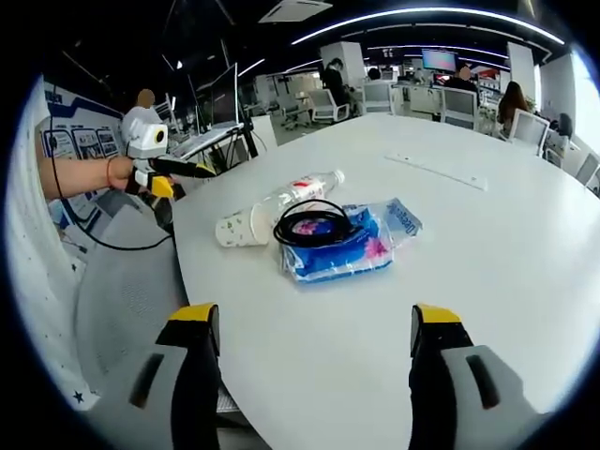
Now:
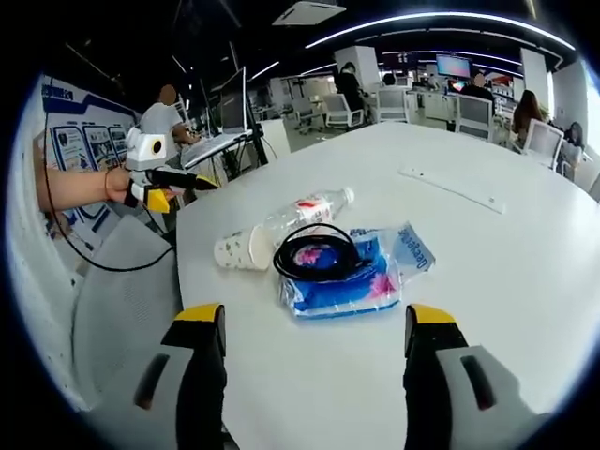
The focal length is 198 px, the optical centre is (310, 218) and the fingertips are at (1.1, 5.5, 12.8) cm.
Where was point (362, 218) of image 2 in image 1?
[352, 196]
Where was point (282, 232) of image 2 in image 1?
[280, 209]
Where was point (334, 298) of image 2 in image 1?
[332, 261]
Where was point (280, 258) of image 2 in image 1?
[280, 229]
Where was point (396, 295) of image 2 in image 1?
[388, 256]
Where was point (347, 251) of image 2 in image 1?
[341, 222]
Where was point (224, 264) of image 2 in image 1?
[225, 243]
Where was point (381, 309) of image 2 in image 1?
[376, 269]
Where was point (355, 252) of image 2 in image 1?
[348, 223]
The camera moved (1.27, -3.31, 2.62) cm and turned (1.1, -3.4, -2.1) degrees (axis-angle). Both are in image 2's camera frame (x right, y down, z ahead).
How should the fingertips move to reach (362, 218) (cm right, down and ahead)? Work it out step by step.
In image 1: (352, 196)
Lens distortion: small
With the camera's turn undone = (352, 196) rotated by (-1.1, 3.4, 2.1) degrees = (365, 201)
Parallax in y = 201 - 218 = -17 px
Pixels from centre = 201 - 218 = -17 px
Depth = (focal length * move down - pixels from centre * move ahead) / parallax = (198 * (-3.31) - (-17) * 2.62) / (-17) = (-655.38 - (-44.54)) / (-17) = -610.84 / (-17) = 35.9 cm
Right of the camera: about 9.6 cm
Down from the camera: about 0.1 cm
Offset = (right, down, depth) - fingertips = (9.6, 0.1, 35.9) - (1.1, 5.5, 12.8) = (8.5, -5.4, 23.1) cm
Between the fingers? no
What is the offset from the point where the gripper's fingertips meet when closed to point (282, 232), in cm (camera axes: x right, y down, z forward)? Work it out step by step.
In image 1: (280, 209)
Lens distortion: small
With the camera's turn undone = (280, 209) rotated by (-1.1, 3.4, 2.1) degrees = (292, 212)
Parallax in y = 212 - 232 = -20 px
Pixels from centre = 212 - 218 = -6 px
Depth = (focal length * move down - pixels from centre * move ahead) / parallax = (198 * (-3.31) - (-6) * 2.62) / (-20) = (-655.38 - (-15.72)) / (-20) = -639.66 / (-20) = 32.0 cm
Right of the camera = (x - centre x) * depth / focal length = (282 - 310) * 32.0 / 198 = -4.5 cm
Down from the camera = (y - centre y) * depth / focal length = (232 - 218) * 32.0 / 198 = 2.3 cm
Offset = (right, down, depth) - fingertips = (-4.5, 2.3, 32.0) - (1.1, 5.5, 12.8) = (-5.6, -3.2, 19.2) cm
Between the fingers? no
